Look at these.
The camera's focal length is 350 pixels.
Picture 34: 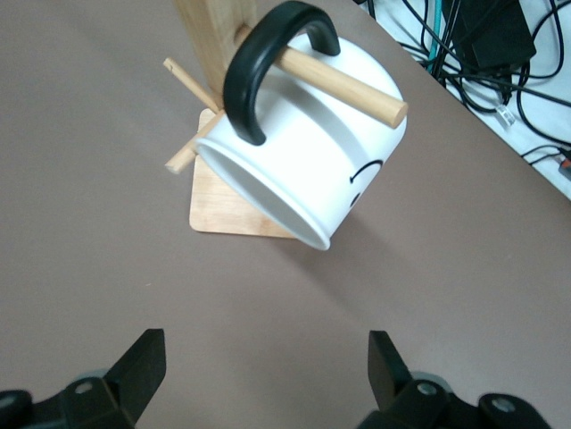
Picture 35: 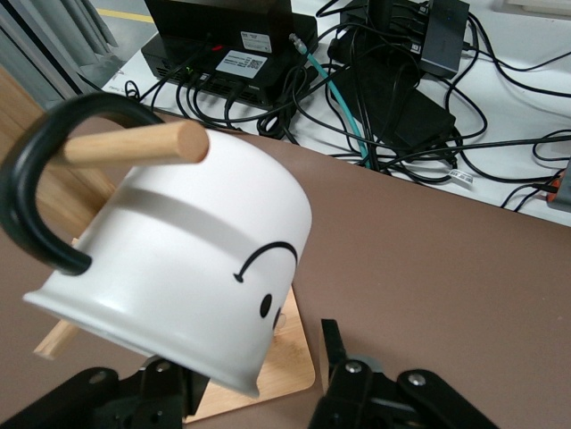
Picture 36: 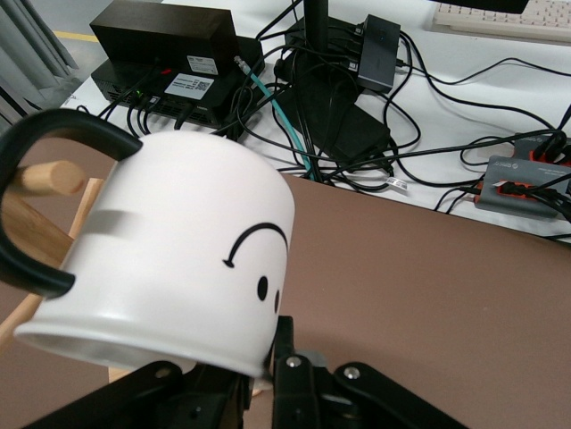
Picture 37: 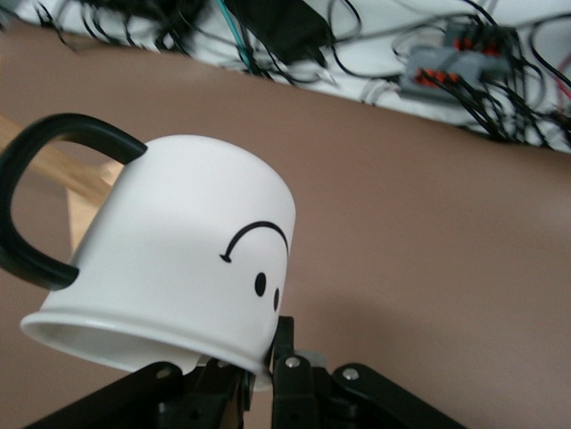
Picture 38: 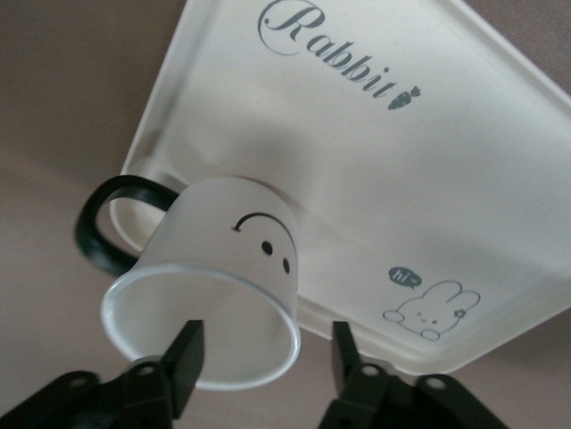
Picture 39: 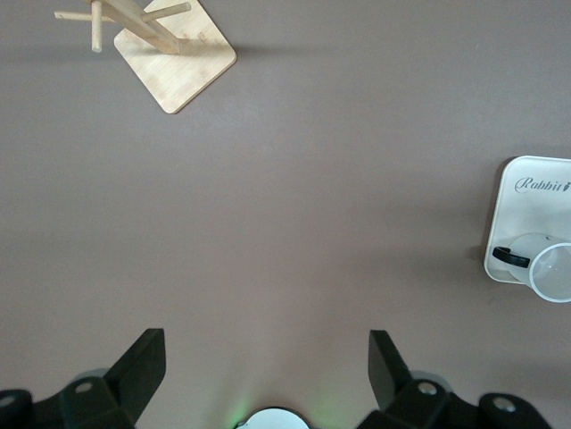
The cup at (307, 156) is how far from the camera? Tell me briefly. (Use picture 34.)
It's roughly 16.1 centimeters from the lens.

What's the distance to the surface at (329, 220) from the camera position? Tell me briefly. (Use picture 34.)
It's about 17.2 centimeters away.

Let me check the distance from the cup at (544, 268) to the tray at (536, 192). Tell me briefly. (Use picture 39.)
Around 13.5 centimeters.

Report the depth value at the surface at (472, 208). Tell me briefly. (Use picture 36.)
The camera is 46.2 centimeters from the surface at (472, 208).

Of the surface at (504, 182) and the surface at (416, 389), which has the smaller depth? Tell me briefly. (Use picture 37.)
I'd say the surface at (416, 389).

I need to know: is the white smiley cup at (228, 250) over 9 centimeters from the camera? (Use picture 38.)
Yep

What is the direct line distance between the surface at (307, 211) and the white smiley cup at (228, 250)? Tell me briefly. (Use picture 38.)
Somewhere around 8.3 centimeters.

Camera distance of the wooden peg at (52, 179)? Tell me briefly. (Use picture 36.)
It's about 9.8 centimeters away.

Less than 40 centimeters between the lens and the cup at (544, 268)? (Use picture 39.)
Nope

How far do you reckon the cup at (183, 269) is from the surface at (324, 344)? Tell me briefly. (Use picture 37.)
Around 31.8 centimeters.

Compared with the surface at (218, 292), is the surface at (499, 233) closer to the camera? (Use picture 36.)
Nope

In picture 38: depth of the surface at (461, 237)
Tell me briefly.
I'd estimate 22.7 centimeters.

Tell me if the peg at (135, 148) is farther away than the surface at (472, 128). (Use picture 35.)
Nope

